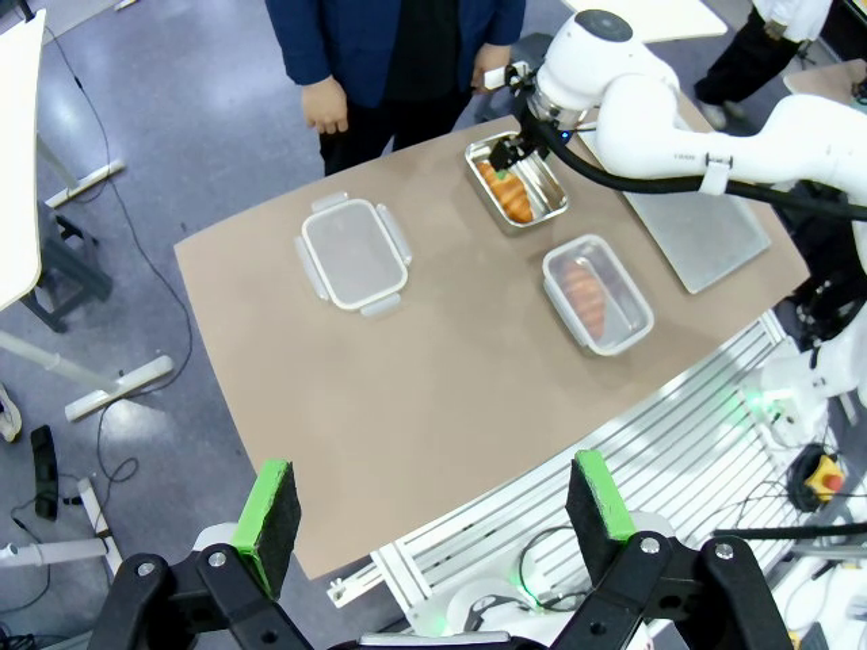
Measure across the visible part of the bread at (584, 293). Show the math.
Physical span ≈ 12.4 cm
Endpoints: (566, 262), (603, 324)
Span in the image = √((603 − 566)² + (324 − 262)²) = 72 px
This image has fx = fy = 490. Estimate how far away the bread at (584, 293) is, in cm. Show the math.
Distance from the camera = focal length × physical span / span in the image = 490 × 12.4 / 72 = 84.4 cm
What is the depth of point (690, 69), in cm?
235.6
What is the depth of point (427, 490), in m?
0.69
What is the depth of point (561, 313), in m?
0.77
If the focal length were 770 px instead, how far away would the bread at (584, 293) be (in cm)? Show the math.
Distance from the camera = focal length × physical span / span in the image = 770 × 12.4 / 72 = 132.6 cm
